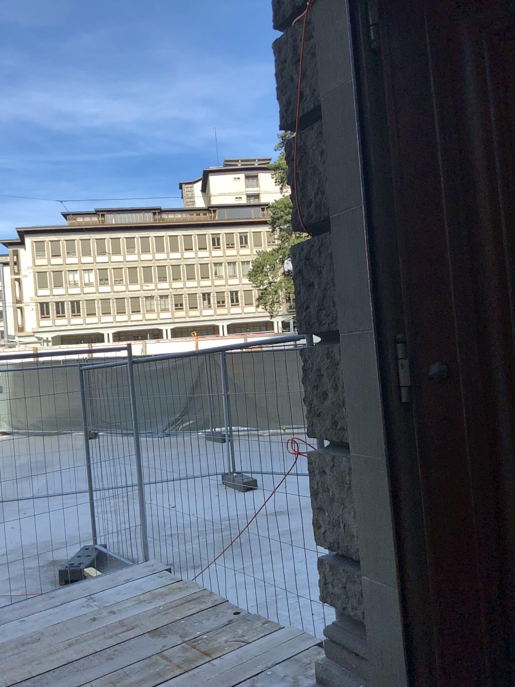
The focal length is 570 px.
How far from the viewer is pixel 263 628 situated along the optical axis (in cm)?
338

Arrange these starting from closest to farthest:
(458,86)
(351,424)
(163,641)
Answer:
(458,86)
(351,424)
(163,641)

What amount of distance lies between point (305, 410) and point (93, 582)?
261 cm

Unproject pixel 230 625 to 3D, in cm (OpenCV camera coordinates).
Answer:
(-16, 175, 345)

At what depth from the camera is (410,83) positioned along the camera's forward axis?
1.89 m

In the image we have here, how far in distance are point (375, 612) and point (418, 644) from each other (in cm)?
46

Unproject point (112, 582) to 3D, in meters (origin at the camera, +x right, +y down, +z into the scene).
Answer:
(-1.06, 1.81, 4.21)

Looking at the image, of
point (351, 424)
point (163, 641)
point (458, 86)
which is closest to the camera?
point (458, 86)

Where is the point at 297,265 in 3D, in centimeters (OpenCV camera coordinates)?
(20, -34, 276)

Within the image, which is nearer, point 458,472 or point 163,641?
point 458,472

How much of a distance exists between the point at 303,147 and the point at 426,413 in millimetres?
1427

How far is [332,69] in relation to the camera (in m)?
2.26

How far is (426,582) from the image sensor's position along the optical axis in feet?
6.15

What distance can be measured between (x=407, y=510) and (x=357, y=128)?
52.3 inches

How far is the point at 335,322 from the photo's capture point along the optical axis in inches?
97.0

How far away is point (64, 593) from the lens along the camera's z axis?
13.5ft

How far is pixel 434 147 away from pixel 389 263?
0.39m

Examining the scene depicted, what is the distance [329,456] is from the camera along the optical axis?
2.63 meters

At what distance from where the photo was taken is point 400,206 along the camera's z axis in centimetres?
193

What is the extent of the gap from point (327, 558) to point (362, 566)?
10.0 inches

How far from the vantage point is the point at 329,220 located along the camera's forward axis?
245 cm

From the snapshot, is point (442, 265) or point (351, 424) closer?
point (442, 265)
